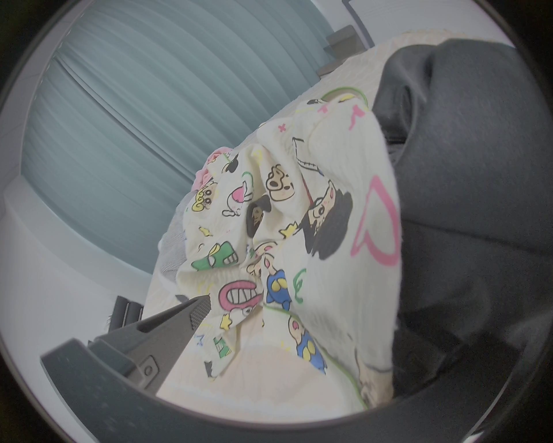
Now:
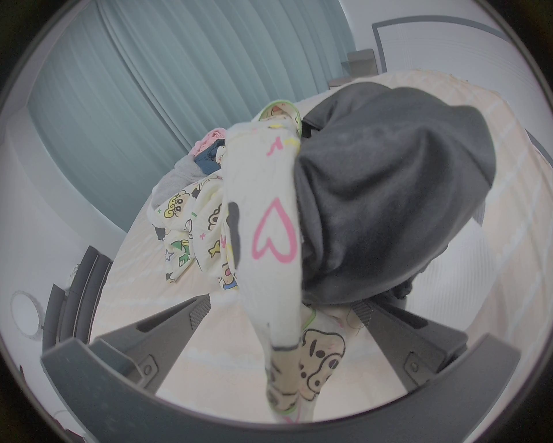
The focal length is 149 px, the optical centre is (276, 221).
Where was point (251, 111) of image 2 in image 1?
[248, 124]
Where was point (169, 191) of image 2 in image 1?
[176, 249]
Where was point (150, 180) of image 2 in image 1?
[164, 220]
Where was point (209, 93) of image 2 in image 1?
[199, 117]
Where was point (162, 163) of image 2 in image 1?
[171, 199]
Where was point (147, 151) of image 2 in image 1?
[153, 191]
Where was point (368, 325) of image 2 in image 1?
moved
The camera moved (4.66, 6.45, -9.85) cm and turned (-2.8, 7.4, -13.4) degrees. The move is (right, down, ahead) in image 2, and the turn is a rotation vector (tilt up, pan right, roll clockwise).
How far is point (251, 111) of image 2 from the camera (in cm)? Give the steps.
Match in image 1: (248, 124)
Lens distortion: too large to triangulate
Estimated depth ≈ 105.6 cm
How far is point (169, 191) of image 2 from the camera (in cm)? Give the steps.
Match in image 1: (176, 249)
Lens distortion: too large to triangulate
Estimated depth ≈ 30.2 cm
